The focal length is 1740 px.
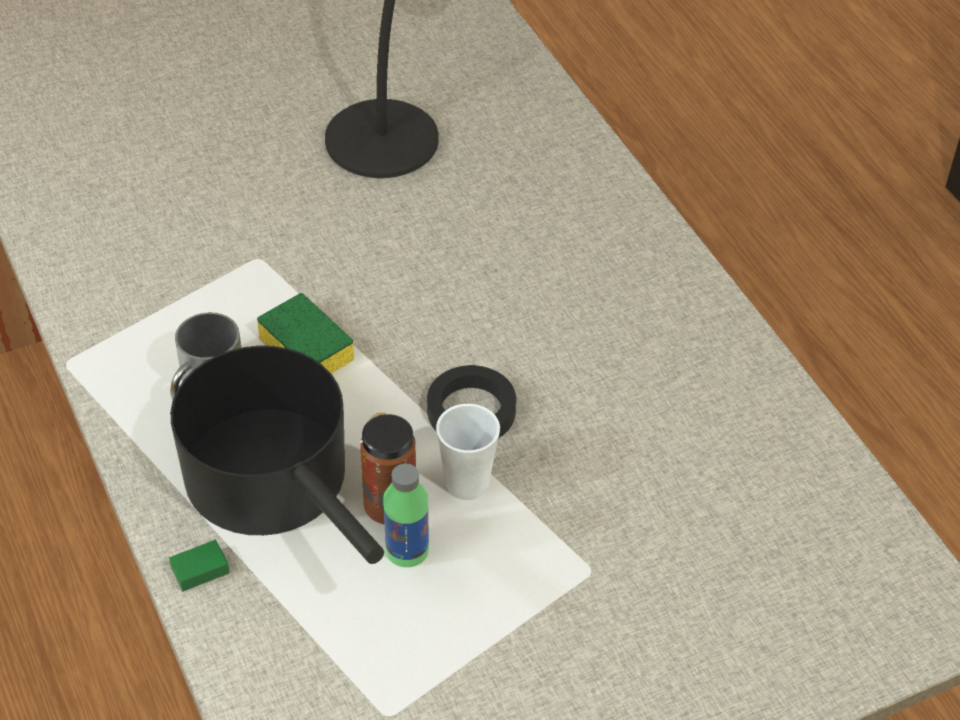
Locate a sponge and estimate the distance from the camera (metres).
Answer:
(306,332), 2.201 metres

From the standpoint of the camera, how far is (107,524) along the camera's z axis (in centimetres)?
300.0

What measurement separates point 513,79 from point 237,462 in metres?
0.818

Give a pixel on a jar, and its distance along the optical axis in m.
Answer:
(382, 457), 1.953 m

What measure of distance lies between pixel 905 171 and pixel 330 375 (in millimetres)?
1961

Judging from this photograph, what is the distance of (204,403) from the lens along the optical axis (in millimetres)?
2100

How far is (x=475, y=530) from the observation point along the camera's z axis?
204.6 centimetres

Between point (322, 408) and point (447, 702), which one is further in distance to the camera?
point (322, 408)

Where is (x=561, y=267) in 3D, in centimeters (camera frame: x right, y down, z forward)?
(11.0, -12.5, 234.2)

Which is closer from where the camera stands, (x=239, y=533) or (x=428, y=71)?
(x=239, y=533)

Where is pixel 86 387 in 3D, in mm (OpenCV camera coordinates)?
(-494, 35, 2185)

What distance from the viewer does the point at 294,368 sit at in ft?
6.879

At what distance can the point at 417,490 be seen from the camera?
76.00 inches

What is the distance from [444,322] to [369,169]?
0.299 metres

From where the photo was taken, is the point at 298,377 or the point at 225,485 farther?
the point at 298,377

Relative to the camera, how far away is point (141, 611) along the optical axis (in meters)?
2.882

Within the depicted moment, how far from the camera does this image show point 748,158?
3.664m

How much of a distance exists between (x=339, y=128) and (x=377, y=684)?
2.998ft

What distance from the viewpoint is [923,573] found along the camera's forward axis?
2015 millimetres
